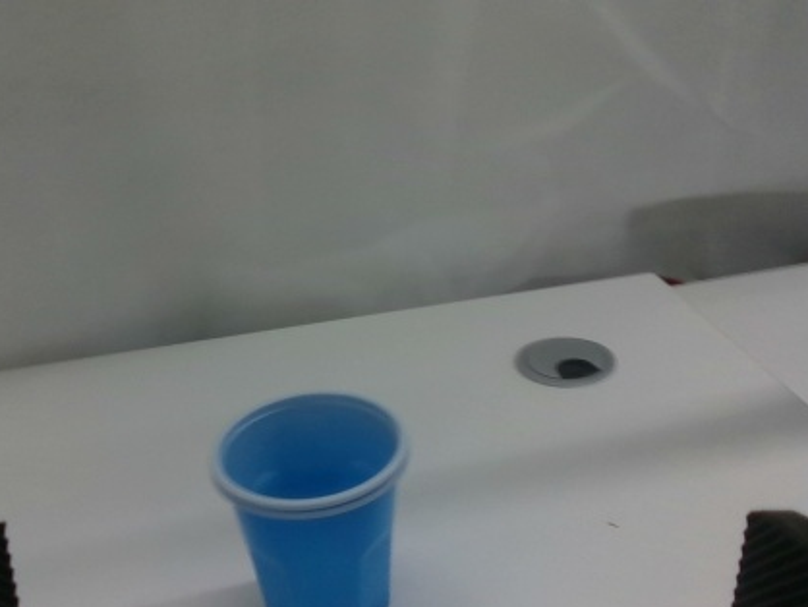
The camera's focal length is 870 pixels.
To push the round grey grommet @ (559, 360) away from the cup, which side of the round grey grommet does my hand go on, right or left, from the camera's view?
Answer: Left
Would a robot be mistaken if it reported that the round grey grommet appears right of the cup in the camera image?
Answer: No
